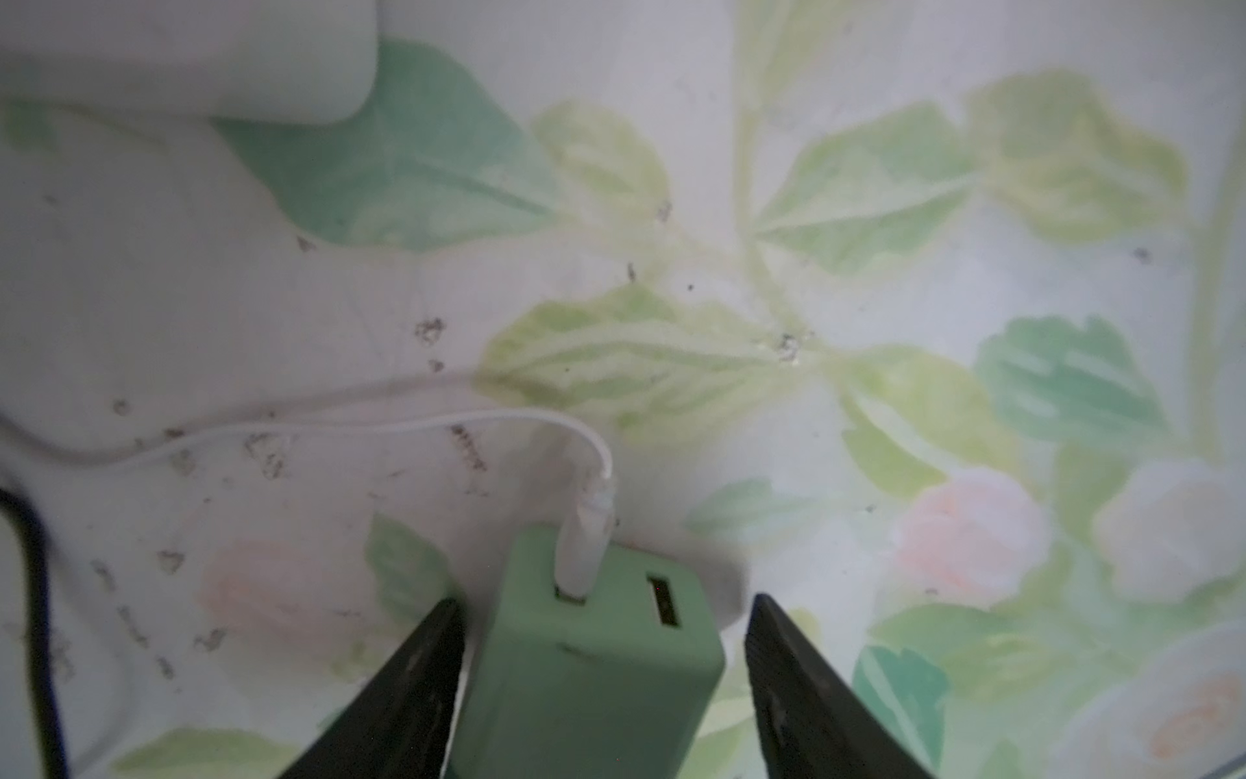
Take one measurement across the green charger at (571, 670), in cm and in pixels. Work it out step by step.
True size ≈ 3.9 cm
Edge pixels: (481, 646), (706, 708)
Size in the image = √((706 - 481)² + (708 - 646)²) = 233 px
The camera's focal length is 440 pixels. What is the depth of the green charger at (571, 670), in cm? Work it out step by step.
Depth = focal length × true size / size in the image = 440 × 3.9 / 233 = 7.4 cm
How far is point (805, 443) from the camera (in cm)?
8.8
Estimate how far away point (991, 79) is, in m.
0.070
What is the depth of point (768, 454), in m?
0.088
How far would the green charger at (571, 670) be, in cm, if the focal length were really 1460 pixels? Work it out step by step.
Depth = focal length × true size / size in the image = 1460 × 3.9 / 233 = 24.4 cm
